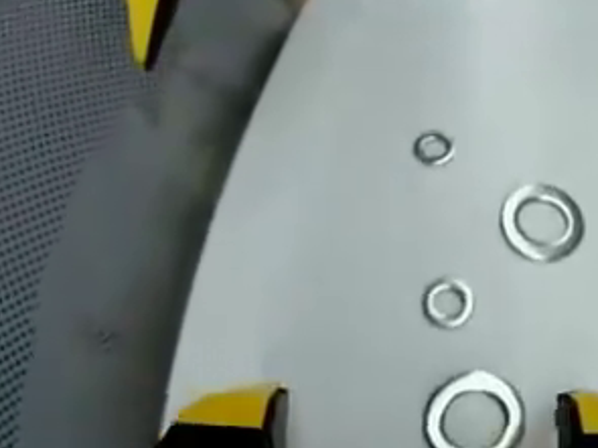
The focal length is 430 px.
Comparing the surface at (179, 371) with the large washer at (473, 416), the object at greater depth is the surface at (179, 371).
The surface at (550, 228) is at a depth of 156 mm.
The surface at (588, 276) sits 141 mm from the camera.
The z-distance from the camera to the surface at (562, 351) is 131 mm.
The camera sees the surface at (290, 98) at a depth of 235 mm.
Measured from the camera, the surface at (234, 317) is 177 mm away.
